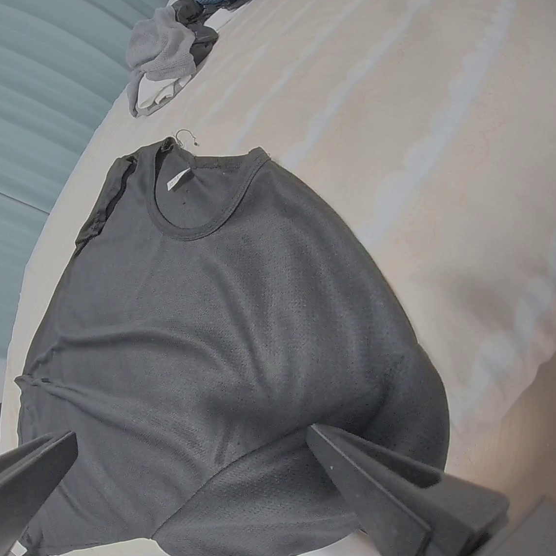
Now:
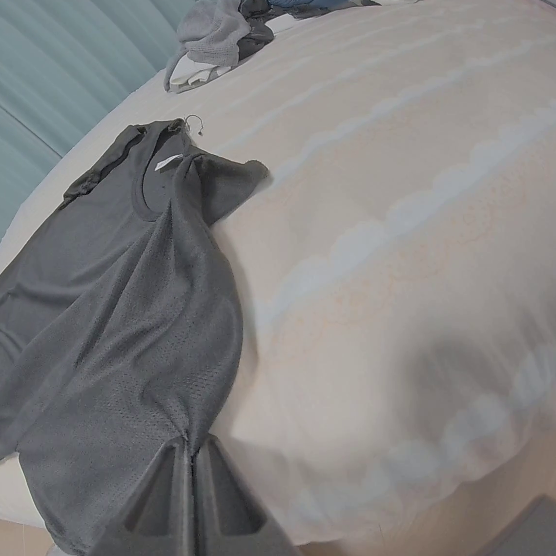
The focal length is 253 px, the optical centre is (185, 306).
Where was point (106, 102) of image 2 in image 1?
[74, 146]
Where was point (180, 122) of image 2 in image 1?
[171, 140]
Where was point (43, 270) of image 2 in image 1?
[83, 317]
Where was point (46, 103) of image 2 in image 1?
[18, 165]
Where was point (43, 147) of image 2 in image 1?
[26, 208]
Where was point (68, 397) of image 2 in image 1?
[168, 420]
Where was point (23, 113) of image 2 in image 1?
[0, 181]
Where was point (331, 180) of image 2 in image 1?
[344, 151]
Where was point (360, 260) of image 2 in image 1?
[398, 212]
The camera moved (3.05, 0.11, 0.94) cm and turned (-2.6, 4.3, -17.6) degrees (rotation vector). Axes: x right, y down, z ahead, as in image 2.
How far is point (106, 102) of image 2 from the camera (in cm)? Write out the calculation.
Match in image 1: (74, 146)
Lens distortion: too large to triangulate
Depth: about 119.5 cm
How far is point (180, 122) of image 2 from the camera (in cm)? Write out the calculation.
Match in image 1: (171, 140)
Lens distortion: too large to triangulate
Depth: about 25.3 cm
